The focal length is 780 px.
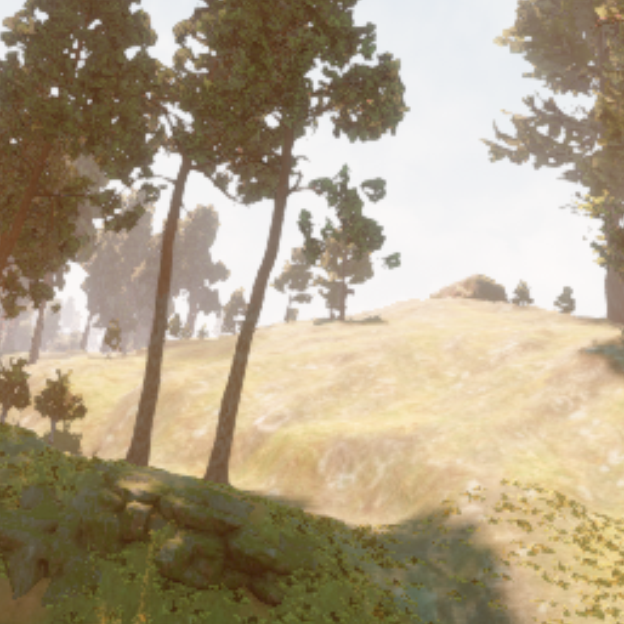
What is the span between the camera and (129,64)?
42.6 m

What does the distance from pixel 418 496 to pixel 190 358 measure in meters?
34.7

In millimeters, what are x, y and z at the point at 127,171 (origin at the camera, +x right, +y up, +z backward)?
(-11102, 8365, -44762)

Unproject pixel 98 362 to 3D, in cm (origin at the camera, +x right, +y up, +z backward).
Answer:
(-1789, -408, -6410)

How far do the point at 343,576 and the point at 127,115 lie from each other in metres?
24.1

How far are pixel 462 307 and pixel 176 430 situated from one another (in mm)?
36489

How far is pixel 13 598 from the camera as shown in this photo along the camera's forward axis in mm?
29006

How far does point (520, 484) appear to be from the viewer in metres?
38.7

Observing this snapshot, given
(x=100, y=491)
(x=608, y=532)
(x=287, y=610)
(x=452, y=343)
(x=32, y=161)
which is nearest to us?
(x=287, y=610)

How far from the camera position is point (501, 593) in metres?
32.7

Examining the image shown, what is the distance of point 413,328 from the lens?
67.4m

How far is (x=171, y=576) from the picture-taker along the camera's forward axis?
29.3 metres

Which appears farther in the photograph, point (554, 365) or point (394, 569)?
point (554, 365)

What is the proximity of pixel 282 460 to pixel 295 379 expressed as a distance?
11465mm

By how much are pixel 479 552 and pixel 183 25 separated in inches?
1148

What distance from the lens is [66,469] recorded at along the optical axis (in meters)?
34.0

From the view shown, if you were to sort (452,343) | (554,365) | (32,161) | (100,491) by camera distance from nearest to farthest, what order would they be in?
1. (100,491)
2. (32,161)
3. (554,365)
4. (452,343)

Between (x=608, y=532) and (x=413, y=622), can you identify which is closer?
(x=413, y=622)

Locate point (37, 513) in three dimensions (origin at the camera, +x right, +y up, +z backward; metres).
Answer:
(-11.01, -7.80, -31.35)

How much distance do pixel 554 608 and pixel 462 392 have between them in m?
20.4

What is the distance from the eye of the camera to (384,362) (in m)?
57.2

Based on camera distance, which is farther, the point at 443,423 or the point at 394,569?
the point at 443,423

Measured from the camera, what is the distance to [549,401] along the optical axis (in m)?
47.4
